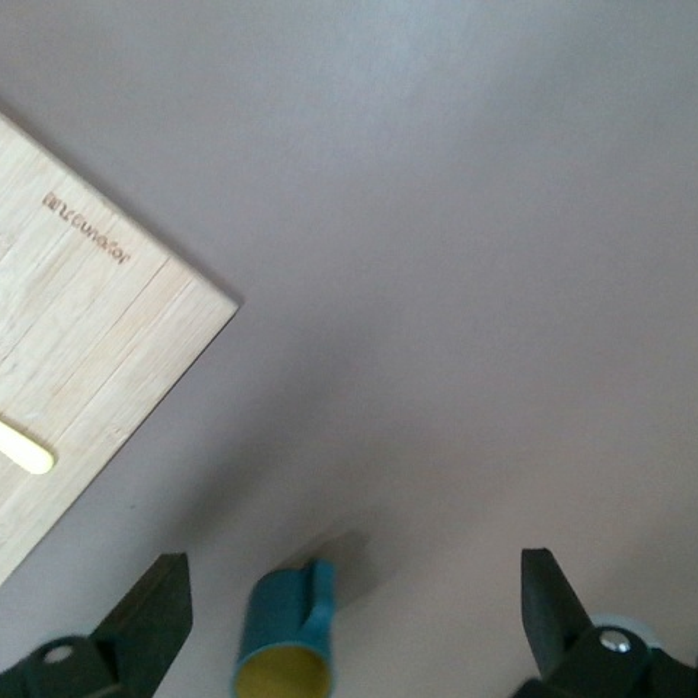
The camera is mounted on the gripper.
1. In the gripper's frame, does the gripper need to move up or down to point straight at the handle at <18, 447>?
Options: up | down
down
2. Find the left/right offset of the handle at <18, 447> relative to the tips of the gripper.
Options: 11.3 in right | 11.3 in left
11.3 in left
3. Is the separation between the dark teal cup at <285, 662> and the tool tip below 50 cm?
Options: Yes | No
Yes
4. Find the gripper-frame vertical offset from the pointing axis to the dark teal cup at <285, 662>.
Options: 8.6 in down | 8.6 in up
8.6 in down
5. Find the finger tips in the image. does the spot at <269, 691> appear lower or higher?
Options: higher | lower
lower
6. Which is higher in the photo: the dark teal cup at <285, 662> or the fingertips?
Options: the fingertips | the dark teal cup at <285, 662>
the fingertips
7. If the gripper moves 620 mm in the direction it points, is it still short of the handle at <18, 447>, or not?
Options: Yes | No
No
